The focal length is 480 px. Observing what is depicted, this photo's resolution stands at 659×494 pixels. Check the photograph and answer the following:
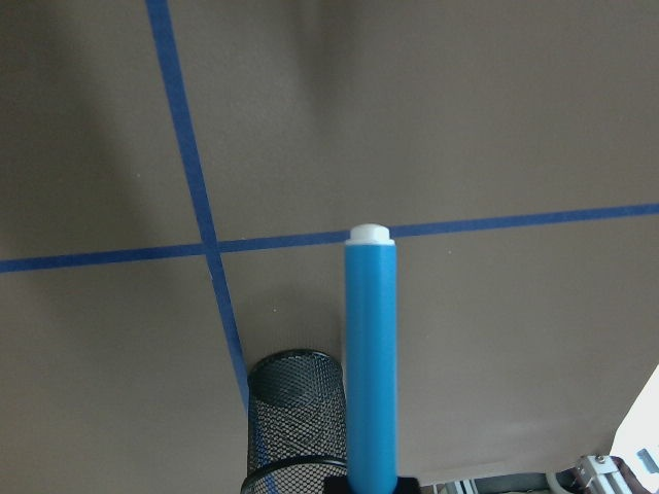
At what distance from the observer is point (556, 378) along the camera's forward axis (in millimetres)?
463

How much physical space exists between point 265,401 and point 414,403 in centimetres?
17.4

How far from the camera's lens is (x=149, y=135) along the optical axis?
0.882ft

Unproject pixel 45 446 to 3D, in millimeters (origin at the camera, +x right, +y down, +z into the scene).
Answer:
(-269, 191, 448)

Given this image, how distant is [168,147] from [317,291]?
0.150 meters

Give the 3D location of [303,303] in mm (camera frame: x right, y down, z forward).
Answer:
(-20, 44, 364)

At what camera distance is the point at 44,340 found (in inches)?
14.08

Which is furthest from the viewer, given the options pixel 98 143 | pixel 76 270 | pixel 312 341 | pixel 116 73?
pixel 312 341

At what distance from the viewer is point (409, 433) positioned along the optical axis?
0.501 meters

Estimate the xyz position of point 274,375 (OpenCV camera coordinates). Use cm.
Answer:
(-4.3, 10.1, 36.8)

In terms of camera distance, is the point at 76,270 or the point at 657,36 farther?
the point at 76,270

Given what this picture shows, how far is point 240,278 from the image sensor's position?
34.1 centimetres

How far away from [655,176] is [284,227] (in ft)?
0.845

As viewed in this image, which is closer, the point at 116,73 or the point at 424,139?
the point at 116,73

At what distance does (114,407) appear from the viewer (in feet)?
1.373

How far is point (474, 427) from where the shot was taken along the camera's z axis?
0.506 meters

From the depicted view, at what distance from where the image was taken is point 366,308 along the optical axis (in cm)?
12.3

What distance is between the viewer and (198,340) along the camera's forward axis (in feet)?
1.231

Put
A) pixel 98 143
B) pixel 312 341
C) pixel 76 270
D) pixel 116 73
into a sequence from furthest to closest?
1. pixel 312 341
2. pixel 76 270
3. pixel 98 143
4. pixel 116 73

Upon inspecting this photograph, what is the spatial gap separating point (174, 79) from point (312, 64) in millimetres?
73

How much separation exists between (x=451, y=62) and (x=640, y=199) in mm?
184

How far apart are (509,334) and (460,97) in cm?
22.9

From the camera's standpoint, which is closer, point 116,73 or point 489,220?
point 116,73
